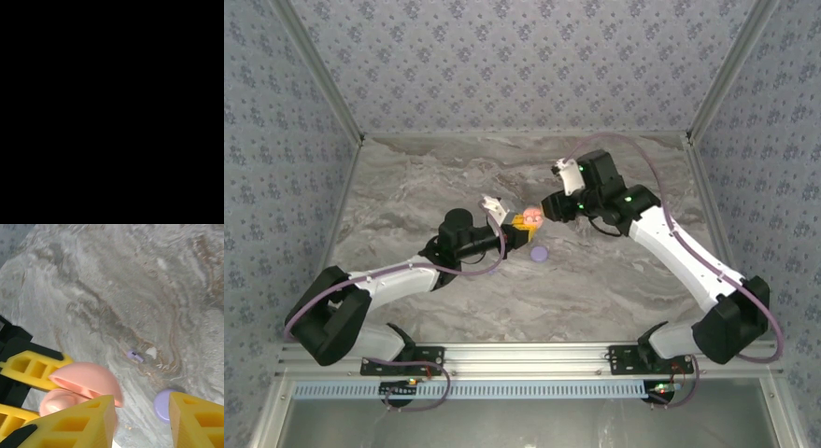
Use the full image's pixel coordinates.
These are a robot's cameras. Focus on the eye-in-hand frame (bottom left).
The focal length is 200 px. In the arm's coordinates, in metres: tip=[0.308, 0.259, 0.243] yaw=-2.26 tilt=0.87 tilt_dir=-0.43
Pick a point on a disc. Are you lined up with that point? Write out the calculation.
Disc: at (162, 404)
Where the gripper would land if lowered vertically: (184, 403)
Offset right in the image: about -0.030 m
Offset up in the image: about -0.001 m
Image right, in the arm's axes = (cos(yaw), sin(yaw)) = (cos(-2.26), sin(-2.26)) = (-0.636, -0.772)
Image up, in the arm's axes = (-sin(yaw), cos(yaw)) = (0.772, -0.636)
Move = offset right * image right + offset up * image up = -0.030 * (-0.636, -0.772) + (-0.001) * (0.772, -0.636) = (0.018, 0.024) m
New position = tip + move = (0.308, 0.259) + (0.018, 0.024) = (0.326, 0.283) m
Distance to move = sqrt(0.018^2 + 0.024^2) = 0.030 m
Lined up (within 0.02 m)? 0.030 >= 0.02, so no
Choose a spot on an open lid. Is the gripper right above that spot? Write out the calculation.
Open lid: at (86, 380)
Where the gripper would land if lowered vertically: (184, 403)
Offset right in the image: about -0.034 m
Offset up in the image: about 0.012 m
Image right, in the arm's axes = (cos(yaw), sin(yaw)) = (cos(-2.26), sin(-2.26)) = (-0.636, -0.772)
Image up, in the arm's axes = (-sin(yaw), cos(yaw)) = (0.772, -0.636)
Move = offset right * image right + offset up * image up = -0.034 * (-0.636, -0.772) + 0.012 * (0.772, -0.636) = (0.031, 0.019) m
New position = tip + move = (0.308, 0.259) + (0.031, 0.019) = (0.339, 0.278) m
Distance to move = sqrt(0.031^2 + 0.019^2) = 0.036 m
Lined up (within 0.02 m)? 0.036 >= 0.02, so no
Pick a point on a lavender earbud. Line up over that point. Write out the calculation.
Lavender earbud: at (134, 356)
Where the gripper would land if lowered vertically: (184, 403)
Offset right in the image: about -0.076 m
Offset up in the image: about 0.077 m
Image right, in the arm's axes = (cos(yaw), sin(yaw)) = (cos(-2.26), sin(-2.26)) = (-0.636, -0.772)
Image up, in the arm's axes = (-sin(yaw), cos(yaw)) = (0.772, -0.636)
Move = offset right * image right + offset up * image up = -0.076 * (-0.636, -0.772) + 0.077 * (0.772, -0.636) = (0.108, 0.010) m
New position = tip + move = (0.308, 0.259) + (0.108, 0.010) = (0.416, 0.269) m
Distance to move = sqrt(0.108^2 + 0.010^2) = 0.108 m
Lined up to begin with (within 0.02 m)? 0.108 >= 0.02, so no
